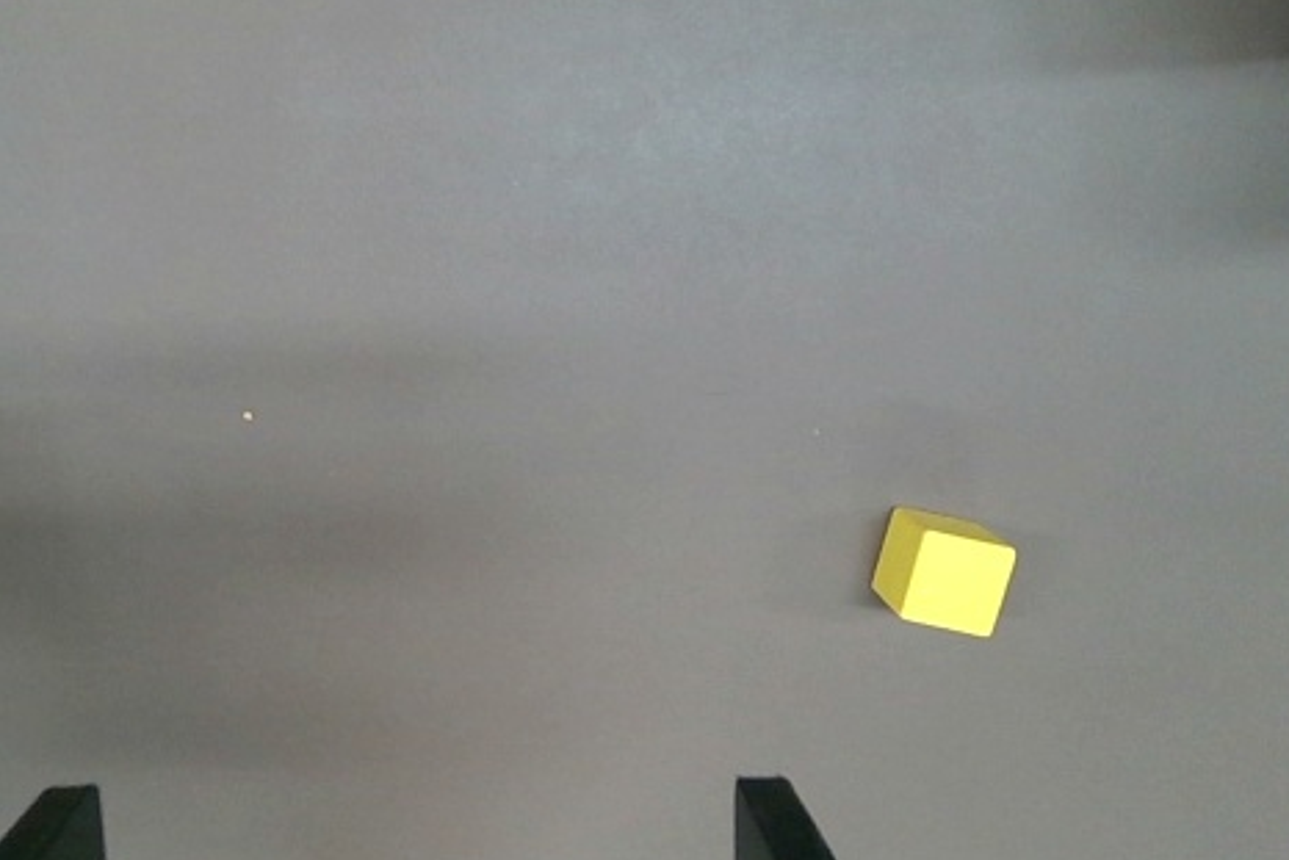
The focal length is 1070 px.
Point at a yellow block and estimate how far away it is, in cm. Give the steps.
Pixel: (944, 573)
Edge pixels: (877, 554), (1007, 591)
Size in pixels = √((1007 − 877)² + (591 − 554)²) = 135 px
Real size ≈ 6.7 cm
Depth = focal length × real size / size in pixels = 1070 × 6.7 / 135 = 53.1 cm
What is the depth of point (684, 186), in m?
0.563
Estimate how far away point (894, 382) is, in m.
0.578
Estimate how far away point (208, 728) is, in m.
0.627
